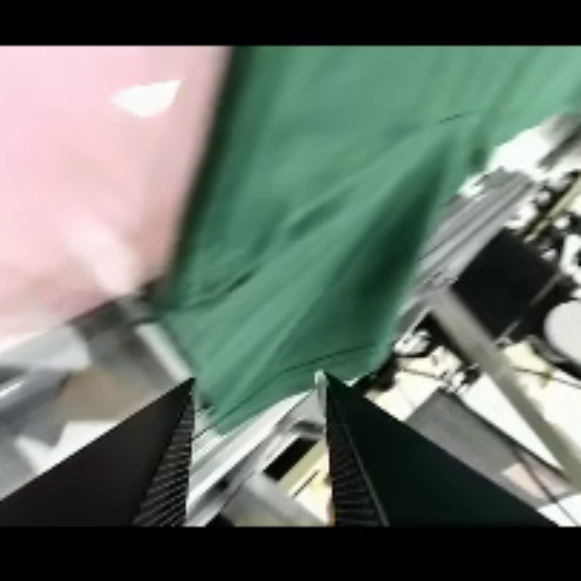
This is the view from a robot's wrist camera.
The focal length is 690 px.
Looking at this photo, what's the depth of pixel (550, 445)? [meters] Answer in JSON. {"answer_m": 0.473}
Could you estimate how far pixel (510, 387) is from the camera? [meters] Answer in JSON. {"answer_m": 0.491}
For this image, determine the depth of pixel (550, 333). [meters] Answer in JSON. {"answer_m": 0.643}
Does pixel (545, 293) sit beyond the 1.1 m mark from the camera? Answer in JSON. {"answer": false}
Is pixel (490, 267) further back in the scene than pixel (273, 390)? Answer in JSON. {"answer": true}
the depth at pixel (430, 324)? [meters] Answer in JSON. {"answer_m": 0.708}
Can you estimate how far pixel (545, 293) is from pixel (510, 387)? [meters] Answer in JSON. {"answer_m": 0.185}
